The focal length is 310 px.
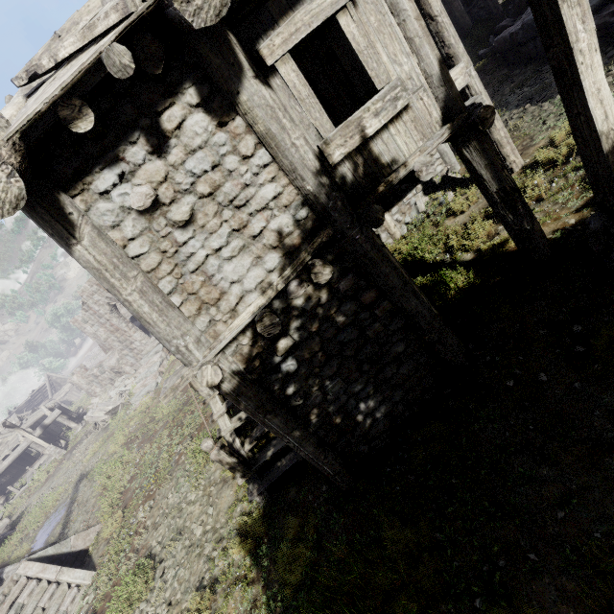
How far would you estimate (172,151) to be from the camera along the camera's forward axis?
3561 millimetres

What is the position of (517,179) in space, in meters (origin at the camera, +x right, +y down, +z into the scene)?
(4.83, -2.91, 7.04)

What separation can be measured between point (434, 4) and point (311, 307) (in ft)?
22.0

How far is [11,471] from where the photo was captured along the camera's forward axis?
25.4 m

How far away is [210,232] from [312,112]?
1.98 metres

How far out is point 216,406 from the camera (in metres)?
8.23

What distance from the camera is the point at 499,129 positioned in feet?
22.9

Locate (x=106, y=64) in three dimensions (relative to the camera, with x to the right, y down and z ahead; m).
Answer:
(-1.76, -2.13, 2.70)

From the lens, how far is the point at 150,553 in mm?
8281

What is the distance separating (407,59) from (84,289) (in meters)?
24.5

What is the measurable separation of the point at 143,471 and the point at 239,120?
525 inches

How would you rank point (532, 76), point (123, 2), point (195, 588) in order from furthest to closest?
point (532, 76), point (195, 588), point (123, 2)

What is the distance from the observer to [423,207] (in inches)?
360

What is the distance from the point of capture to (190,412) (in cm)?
1338

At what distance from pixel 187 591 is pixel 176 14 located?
9587 millimetres

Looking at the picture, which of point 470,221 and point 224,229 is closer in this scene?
point 224,229

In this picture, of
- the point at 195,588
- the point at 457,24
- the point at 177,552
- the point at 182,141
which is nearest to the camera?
the point at 182,141

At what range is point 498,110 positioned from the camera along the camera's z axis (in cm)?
946

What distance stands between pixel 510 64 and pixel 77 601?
22231mm

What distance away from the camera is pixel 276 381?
4488 mm

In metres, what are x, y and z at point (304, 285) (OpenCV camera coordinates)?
(-0.03, -0.29, 4.18)

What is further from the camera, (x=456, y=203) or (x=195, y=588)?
(x=456, y=203)

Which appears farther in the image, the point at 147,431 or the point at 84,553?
the point at 147,431
